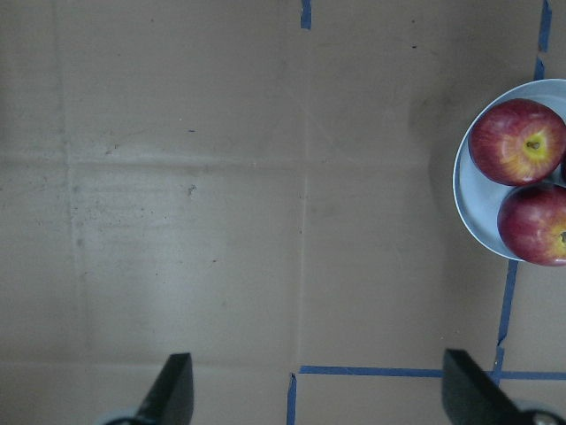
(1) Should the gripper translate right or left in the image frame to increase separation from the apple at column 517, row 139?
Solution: left
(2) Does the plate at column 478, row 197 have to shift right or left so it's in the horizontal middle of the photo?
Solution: left
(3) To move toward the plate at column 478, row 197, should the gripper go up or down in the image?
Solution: up
